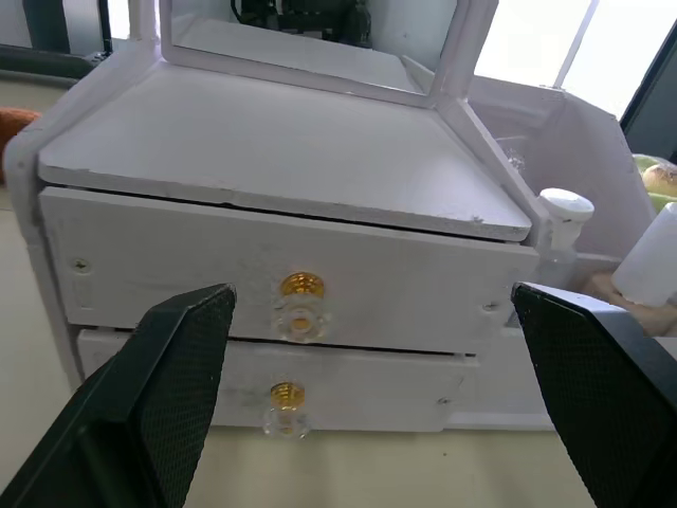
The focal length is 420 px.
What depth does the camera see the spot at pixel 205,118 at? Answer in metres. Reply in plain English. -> The spot at pixel 205,118 appears at a camera distance of 0.153 metres.
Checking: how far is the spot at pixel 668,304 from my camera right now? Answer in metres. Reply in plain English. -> The range from the camera to the spot at pixel 668,304 is 0.197 metres.
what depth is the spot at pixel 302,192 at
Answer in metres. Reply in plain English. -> The distance between the camera and the spot at pixel 302,192 comes out to 0.125 metres.
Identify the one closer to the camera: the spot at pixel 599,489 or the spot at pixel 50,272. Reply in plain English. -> Looking at the spot at pixel 599,489 and the spot at pixel 50,272, what sits nearer the lens is the spot at pixel 599,489.
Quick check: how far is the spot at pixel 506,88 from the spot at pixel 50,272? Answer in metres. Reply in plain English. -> The distance separating the spot at pixel 506,88 and the spot at pixel 50,272 is roughly 0.288 metres.
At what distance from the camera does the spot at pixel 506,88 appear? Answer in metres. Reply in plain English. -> In camera coordinates, the spot at pixel 506,88 has a depth of 0.288 metres.
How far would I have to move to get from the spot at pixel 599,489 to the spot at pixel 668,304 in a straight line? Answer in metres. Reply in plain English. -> The distance separating the spot at pixel 599,489 and the spot at pixel 668,304 is roughly 0.173 metres.
